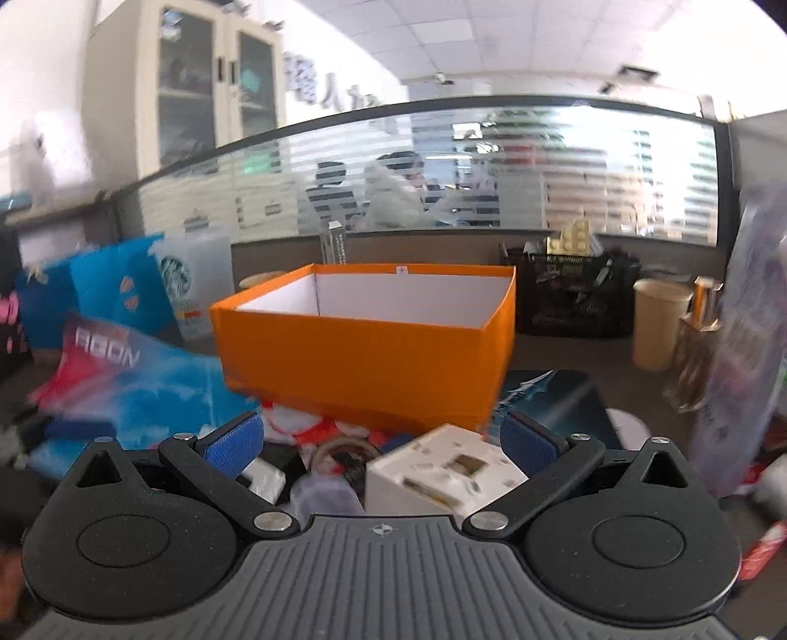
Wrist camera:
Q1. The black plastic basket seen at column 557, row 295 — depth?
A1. Roughly 45.8 cm from the viewpoint.

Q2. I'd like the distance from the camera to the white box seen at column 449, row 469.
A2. Looks like 19.8 cm.

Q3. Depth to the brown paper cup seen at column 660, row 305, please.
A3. Maybe 31.2 cm.

